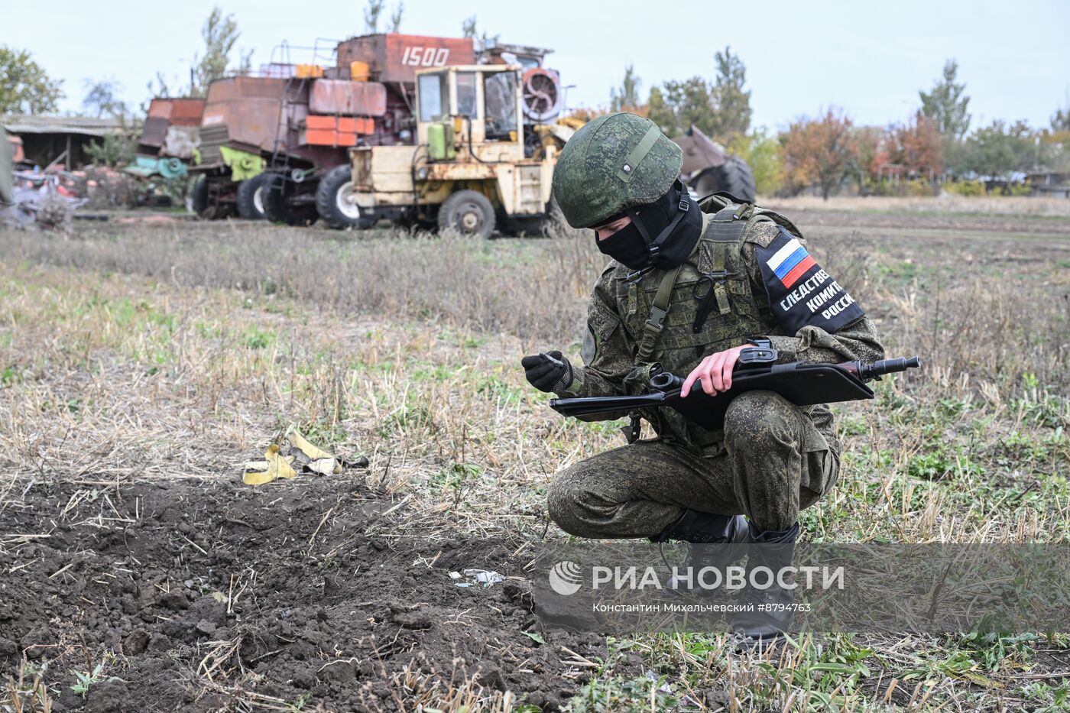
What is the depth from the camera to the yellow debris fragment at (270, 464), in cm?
404.7
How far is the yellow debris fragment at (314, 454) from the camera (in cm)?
416.0
